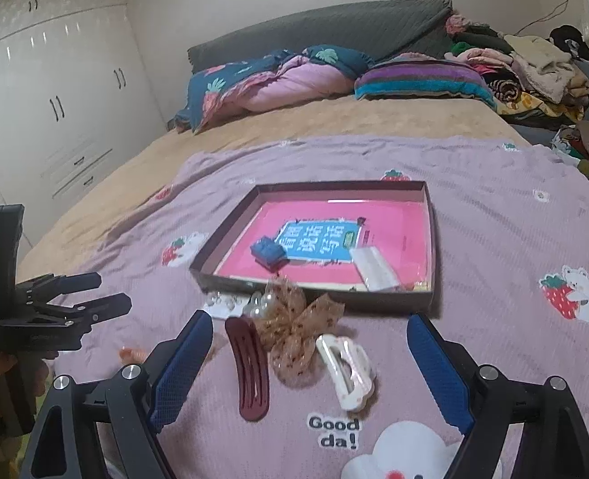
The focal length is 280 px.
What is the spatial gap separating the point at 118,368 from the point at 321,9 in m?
2.377

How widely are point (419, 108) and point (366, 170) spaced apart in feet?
1.836

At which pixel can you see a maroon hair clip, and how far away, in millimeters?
[249,372], 247 millimeters

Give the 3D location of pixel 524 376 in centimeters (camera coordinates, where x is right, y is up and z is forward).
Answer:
(21.0, -12.7, 16.2)

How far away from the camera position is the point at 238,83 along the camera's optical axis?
3.960 ft

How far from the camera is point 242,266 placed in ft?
1.296

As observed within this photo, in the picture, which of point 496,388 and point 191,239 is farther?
point 191,239

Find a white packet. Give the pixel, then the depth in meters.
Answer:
[374, 268], 0.301 meters

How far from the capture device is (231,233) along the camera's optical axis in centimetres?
44.4

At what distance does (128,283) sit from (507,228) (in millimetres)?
619

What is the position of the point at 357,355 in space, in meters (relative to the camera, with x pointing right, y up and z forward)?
(0.054, -0.101, 0.221)

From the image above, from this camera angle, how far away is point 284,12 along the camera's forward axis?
1.685 meters

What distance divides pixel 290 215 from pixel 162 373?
404 millimetres

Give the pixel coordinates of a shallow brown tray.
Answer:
[321, 295]

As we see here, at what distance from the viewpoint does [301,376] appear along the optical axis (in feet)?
0.790

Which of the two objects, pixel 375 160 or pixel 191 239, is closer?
pixel 191 239

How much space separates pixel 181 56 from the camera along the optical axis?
82.74 inches

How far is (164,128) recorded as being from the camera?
2.688m

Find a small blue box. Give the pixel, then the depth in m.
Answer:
(268, 251), 0.366 m

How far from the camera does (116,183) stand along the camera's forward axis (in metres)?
1.099

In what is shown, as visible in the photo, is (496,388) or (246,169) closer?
(496,388)

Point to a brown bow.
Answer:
[296,331]
